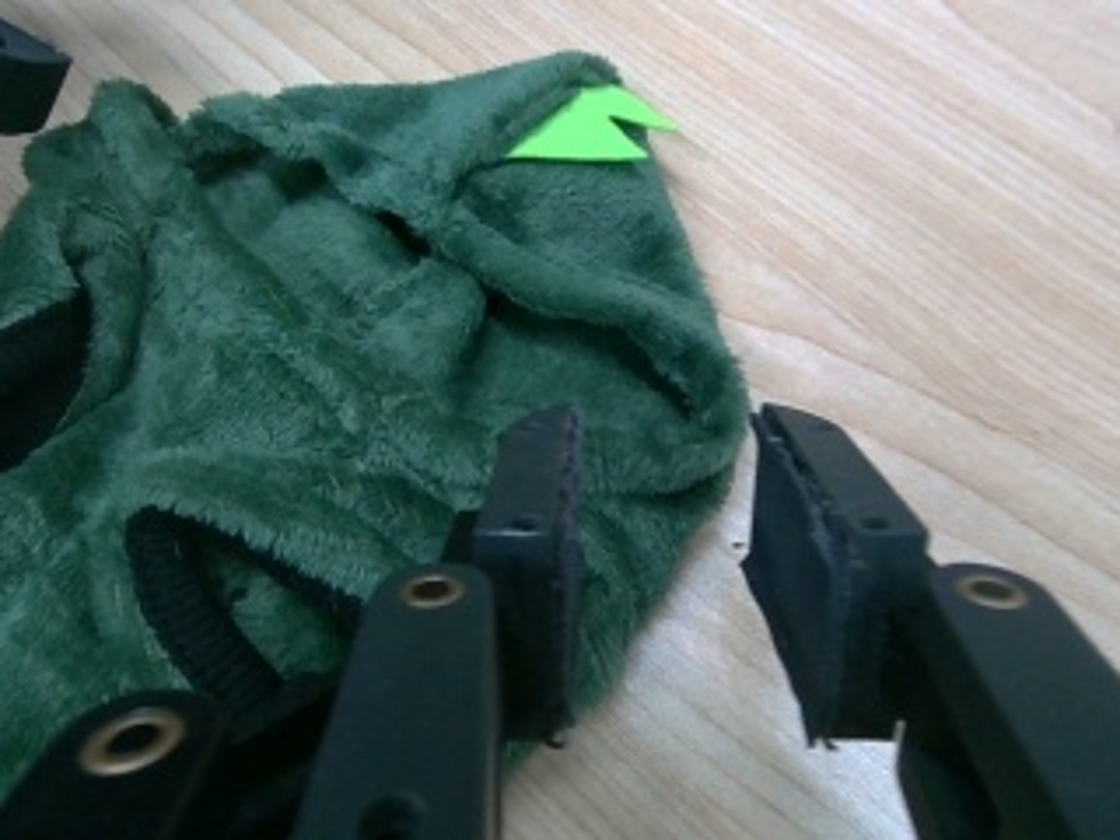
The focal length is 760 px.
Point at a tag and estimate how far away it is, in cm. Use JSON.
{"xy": [593, 124], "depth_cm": 16.6}
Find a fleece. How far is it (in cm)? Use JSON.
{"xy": [267, 383], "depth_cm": 12.8}
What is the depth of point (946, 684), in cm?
6.1
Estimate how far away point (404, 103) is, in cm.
16.7
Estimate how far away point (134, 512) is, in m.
0.096
